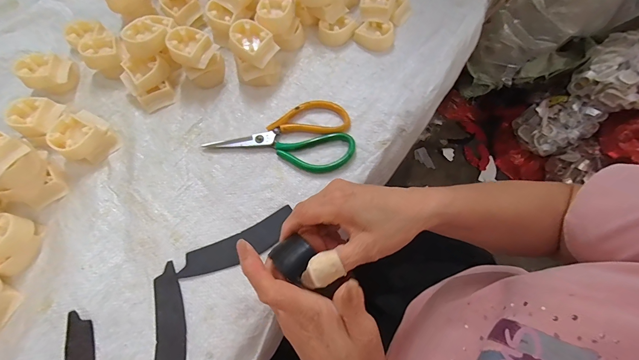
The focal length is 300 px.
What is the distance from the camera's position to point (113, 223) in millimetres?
358

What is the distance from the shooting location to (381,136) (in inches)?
15.52

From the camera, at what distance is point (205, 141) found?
39.9 centimetres

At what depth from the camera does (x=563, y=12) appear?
0.82 m

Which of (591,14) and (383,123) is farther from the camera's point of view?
(591,14)

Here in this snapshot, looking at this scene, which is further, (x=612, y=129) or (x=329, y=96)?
(x=612, y=129)

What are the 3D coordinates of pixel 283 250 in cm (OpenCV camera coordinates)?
(-3.0, 5.9, 24.7)

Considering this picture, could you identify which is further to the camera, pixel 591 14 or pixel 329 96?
pixel 591 14

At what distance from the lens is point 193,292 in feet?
1.07

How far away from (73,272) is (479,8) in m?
0.67

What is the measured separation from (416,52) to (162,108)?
0.38 metres

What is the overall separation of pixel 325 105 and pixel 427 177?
839mm

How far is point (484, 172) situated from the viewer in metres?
1.13

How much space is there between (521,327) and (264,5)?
47.1cm

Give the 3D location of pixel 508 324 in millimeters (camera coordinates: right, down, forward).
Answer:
(147, 112, 230)

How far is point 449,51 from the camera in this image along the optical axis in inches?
17.23

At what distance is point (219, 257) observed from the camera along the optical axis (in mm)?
342

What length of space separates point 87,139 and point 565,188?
0.55 meters

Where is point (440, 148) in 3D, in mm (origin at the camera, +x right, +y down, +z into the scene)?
(479, -123, 1169)

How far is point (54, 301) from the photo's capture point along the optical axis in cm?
31.7

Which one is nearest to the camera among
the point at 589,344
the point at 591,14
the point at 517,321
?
the point at 589,344

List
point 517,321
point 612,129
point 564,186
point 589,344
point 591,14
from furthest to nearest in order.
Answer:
point 612,129 > point 591,14 > point 564,186 > point 517,321 > point 589,344

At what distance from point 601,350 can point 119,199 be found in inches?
18.48
